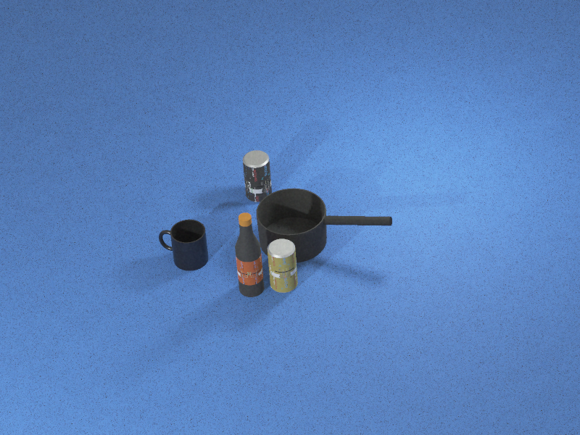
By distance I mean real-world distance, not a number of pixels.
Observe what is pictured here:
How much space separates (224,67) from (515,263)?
42.92 inches

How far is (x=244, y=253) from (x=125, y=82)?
928mm

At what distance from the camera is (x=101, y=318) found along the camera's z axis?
485.1 centimetres

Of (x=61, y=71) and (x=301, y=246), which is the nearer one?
(x=301, y=246)

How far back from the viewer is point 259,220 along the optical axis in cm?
499.7

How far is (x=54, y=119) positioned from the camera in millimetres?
5421

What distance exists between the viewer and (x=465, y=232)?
196.96 inches

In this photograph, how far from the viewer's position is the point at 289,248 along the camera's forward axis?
4816 mm

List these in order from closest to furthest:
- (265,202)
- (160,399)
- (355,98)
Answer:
1. (160,399)
2. (265,202)
3. (355,98)

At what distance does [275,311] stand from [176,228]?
0.332 meters

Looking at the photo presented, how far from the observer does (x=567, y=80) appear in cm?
542.1

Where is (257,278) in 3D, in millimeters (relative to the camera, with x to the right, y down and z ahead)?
(-76, 145, 4844)

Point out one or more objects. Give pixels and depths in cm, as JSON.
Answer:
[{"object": "mug", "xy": [187, 244], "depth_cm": 489.8}]

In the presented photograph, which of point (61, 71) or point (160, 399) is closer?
point (160, 399)

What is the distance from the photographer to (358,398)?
4.614 metres

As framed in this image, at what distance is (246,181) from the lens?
16.710 feet

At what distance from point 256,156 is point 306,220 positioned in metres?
0.203

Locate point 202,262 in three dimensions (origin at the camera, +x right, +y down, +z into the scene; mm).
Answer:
(-212, 108, 4954)
